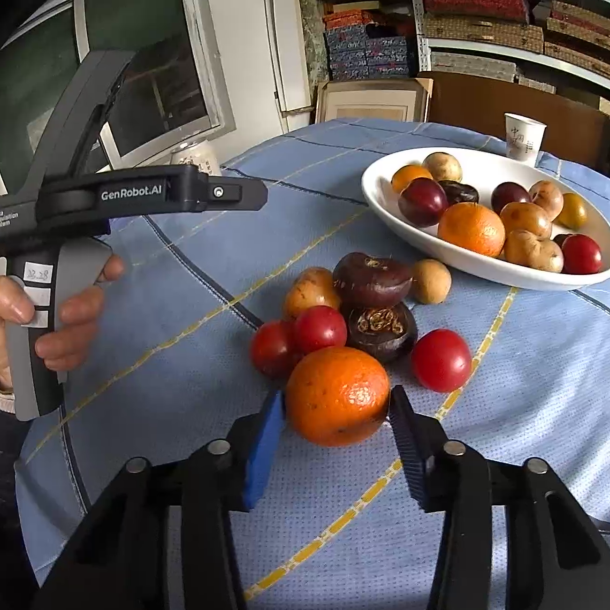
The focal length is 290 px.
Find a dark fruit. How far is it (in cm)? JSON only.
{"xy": [366, 282], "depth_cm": 14.2}
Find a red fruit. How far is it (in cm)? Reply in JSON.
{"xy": [442, 359], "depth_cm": 13.0}
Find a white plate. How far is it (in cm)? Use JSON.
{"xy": [483, 170], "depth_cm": 29.2}
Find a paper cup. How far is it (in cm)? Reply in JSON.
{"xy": [525, 132], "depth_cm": 31.2}
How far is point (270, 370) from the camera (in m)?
0.15
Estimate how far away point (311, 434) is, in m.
0.11
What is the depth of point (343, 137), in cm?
49.3
